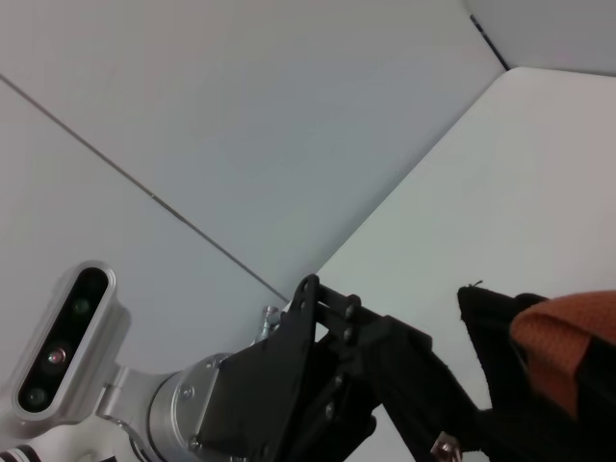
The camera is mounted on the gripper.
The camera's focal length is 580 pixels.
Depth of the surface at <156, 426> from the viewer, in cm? 28.3 cm
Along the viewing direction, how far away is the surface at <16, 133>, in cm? 55.8 cm
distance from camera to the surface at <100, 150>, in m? 0.589 m
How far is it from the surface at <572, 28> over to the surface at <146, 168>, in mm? 439 mm
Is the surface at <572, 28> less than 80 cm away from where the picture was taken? yes
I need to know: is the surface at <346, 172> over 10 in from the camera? yes
